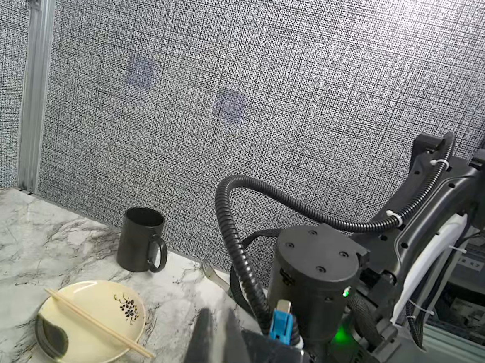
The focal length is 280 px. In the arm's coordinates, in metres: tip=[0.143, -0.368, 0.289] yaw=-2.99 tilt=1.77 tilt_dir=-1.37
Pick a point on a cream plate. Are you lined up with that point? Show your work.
Cream plate: at (83, 350)
Going straight down, the gripper lands: below the picture
Error right in the picture ≈ -0.100 m
Error up in the picture ≈ 0.217 m
Picture right, in the arm's axes = (cos(yaw), sin(yaw)) = (cos(-2.99), sin(-2.99)) = (-0.989, -0.151)
Picture up, in the arm's axes = (-sin(yaw), cos(yaw)) = (0.151, -0.989)
Move = error right × picture right + error up × picture up = -0.100 × (-0.989, -0.151) + 0.217 × (0.151, -0.989) = (0.132, -0.200) m
New position = tip + move = (0.143, -0.368) + (0.132, -0.200) = (0.275, -0.568) m
Length of the move = √(0.132² + (-0.200)²) = 0.240 m
Lined up (within 0.02 m)? 0.240 ≥ 0.02, so no
